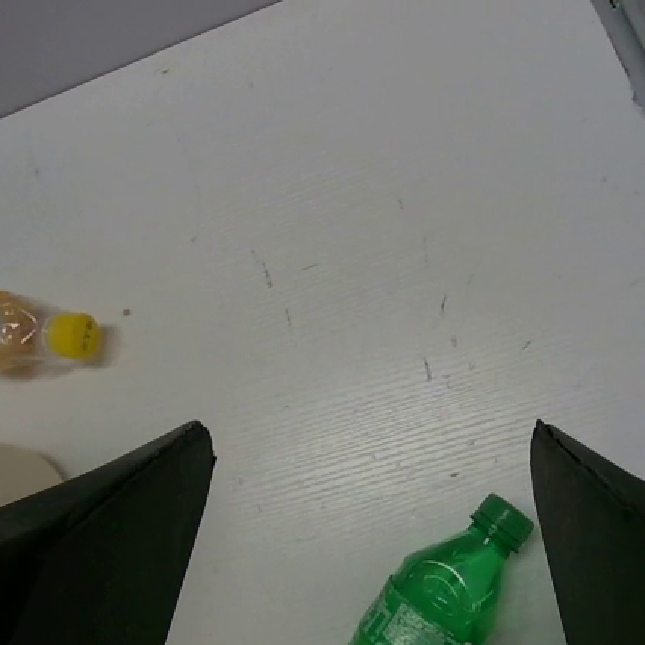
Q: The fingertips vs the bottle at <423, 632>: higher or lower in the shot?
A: higher
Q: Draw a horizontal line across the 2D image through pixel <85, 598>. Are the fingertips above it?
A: yes
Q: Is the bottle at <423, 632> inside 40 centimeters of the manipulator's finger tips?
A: yes
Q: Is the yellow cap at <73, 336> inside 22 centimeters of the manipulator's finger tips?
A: no
